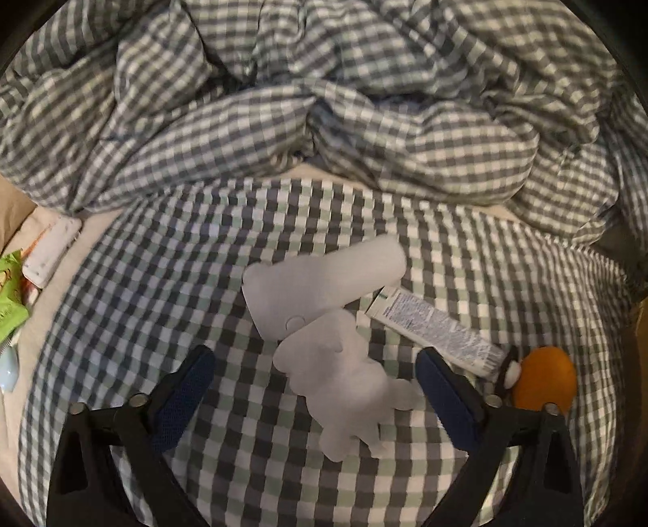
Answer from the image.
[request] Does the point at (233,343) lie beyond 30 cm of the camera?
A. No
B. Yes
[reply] A.
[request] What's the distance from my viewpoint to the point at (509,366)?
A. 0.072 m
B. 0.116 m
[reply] B.
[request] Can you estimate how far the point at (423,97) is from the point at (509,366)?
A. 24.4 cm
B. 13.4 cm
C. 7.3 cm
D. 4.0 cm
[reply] A.
